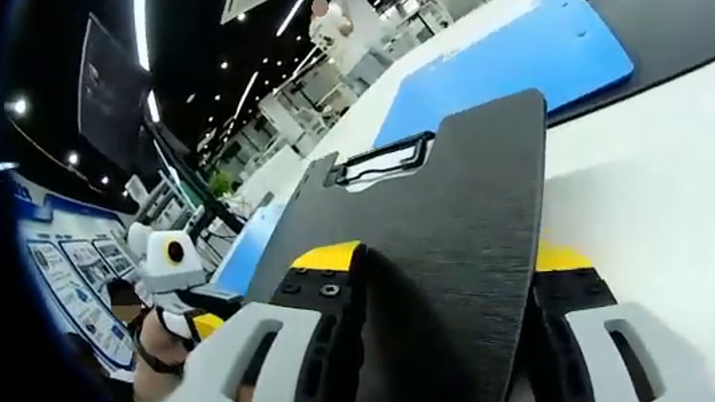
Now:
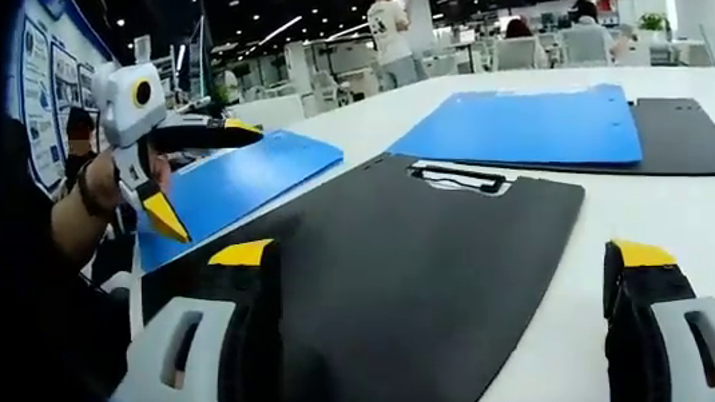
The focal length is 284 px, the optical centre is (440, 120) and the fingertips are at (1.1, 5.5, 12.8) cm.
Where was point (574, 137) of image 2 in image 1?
[549, 70]
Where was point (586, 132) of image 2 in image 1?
[557, 58]
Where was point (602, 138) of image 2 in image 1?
[578, 58]
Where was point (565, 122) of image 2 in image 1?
[526, 57]
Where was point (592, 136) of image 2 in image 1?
[567, 60]
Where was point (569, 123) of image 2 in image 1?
[531, 56]
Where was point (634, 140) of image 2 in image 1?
[614, 44]
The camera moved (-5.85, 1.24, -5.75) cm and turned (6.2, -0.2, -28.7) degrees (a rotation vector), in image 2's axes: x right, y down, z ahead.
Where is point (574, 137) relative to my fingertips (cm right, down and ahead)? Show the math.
In image 1: (549, 70)
Lens distortion: too large to triangulate
Depth by eye ~ 29.5 cm
Right of the camera ~ 15.2 cm
Down from the camera ~ 2.0 cm
From the fingertips = (right, down, depth) - fingertips = (15.2, 2.0, 29.5) - (1.1, 5.5, 12.8) = (14.1, -3.5, 16.7) cm
Between the fingers? no
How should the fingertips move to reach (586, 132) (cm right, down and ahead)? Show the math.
In image 1: (557, 58)
Lens distortion: too large to triangulate
Depth by eye ~ 29.7 cm
Right of the camera ~ 16.8 cm
Down from the camera ~ 1.5 cm
From the fingertips = (right, down, depth) - fingertips = (16.8, 1.5, 29.7) - (1.1, 5.5, 12.8) = (15.7, -4.0, 16.9) cm
Between the fingers? no
